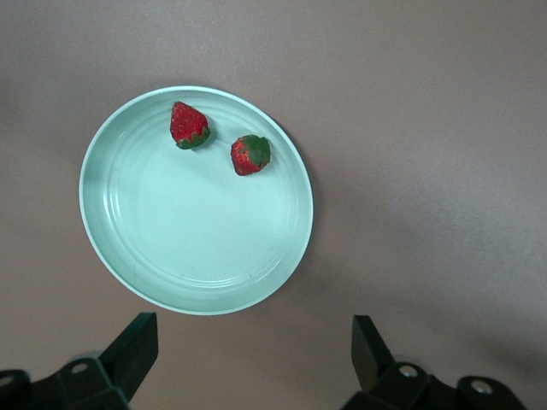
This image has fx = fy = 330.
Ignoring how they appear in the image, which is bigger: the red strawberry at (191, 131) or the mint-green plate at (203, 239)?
the mint-green plate
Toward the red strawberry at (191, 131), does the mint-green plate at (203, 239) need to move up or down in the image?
up
